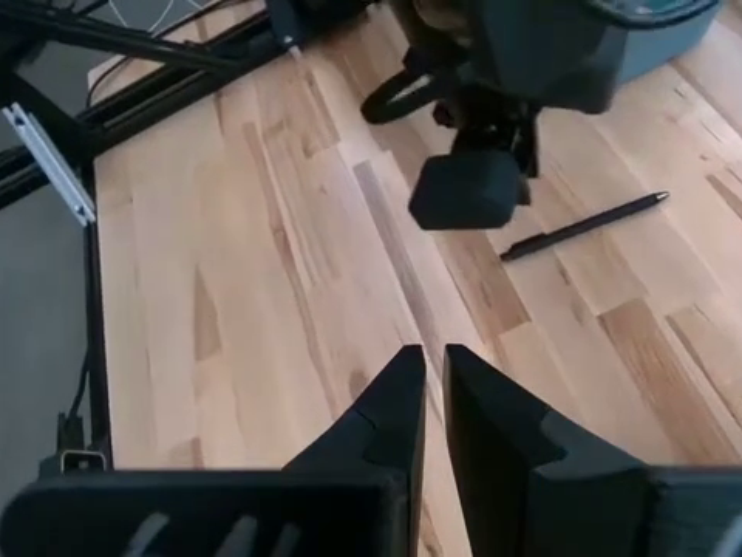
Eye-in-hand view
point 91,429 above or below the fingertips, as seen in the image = below
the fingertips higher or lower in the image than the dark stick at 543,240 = lower
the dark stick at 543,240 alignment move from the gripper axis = right: 12.0cm, down: 6.3cm
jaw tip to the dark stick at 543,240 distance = 34.5cm
